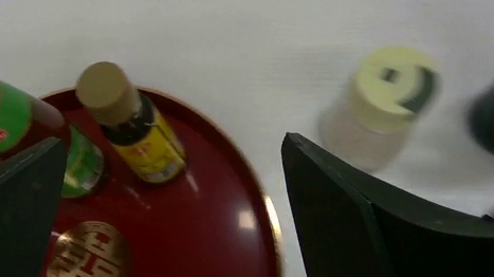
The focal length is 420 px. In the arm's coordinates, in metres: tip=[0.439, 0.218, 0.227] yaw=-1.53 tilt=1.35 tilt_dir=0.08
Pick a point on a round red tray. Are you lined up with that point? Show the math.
Round red tray: pixel (175, 261)
Where the gripper would land, going straight down: (224, 232)
Offset right in the image ≈ -0.040 m
Offset up in the image ≈ -0.020 m
Image right, in the arm's axes = (cos(yaw), sin(yaw)) = (cos(-1.53), sin(-1.53)) = (0.041, -0.999)
Image up, in the arm's axes = (-sin(yaw), cos(yaw)) = (0.999, 0.041)
Move = offset right × image right + offset up × image up = -0.040 × (0.041, -0.999) + (-0.020) × (0.999, 0.041) = (-0.022, 0.039) m
Goal = tip + move = (0.439, 0.218) + (-0.022, 0.039) = (0.417, 0.257) m
Distance to move = √((-0.022)² + 0.039²) = 0.045 m
Lined up (within 0.02 m)? 0.045 ≥ 0.02, so no
